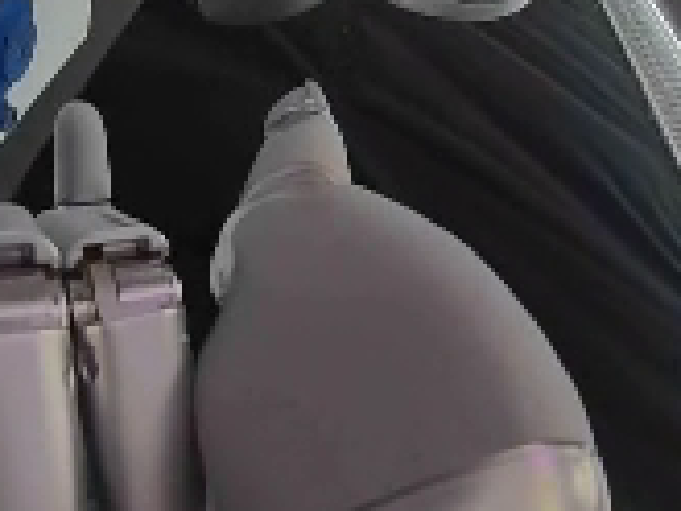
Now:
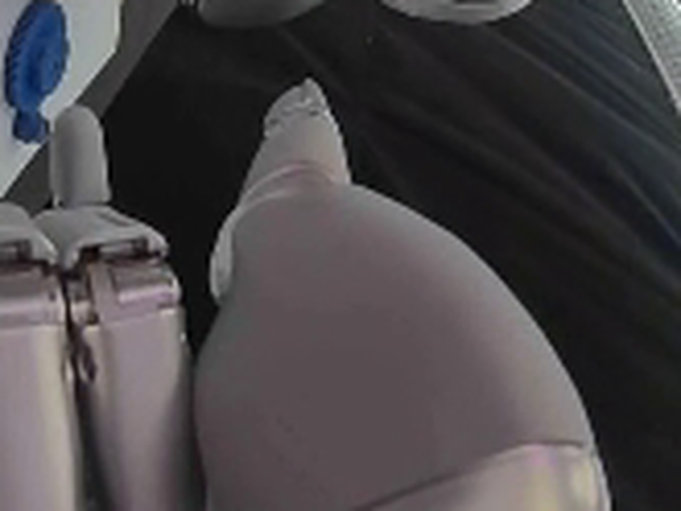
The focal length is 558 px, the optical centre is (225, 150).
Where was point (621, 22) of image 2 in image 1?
[597, 19]
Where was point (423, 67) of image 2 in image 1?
[399, 60]
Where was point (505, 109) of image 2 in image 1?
[481, 102]
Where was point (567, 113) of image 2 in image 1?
[542, 107]
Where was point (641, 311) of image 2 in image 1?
[615, 305]
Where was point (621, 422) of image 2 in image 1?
[594, 416]
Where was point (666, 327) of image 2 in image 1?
[640, 322]
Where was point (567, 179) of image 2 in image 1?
[542, 173]
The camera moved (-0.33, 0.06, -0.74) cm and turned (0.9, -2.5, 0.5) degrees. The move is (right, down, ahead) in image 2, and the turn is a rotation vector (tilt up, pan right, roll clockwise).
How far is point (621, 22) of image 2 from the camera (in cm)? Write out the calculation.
Same point in image 1: (597, 19)
Lens distortion: too large to triangulate
Depth ~ 217.1 cm
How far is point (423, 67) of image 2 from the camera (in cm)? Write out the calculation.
Same point in image 1: (399, 60)
Lens distortion: too large to triangulate
Depth ~ 137.4 cm
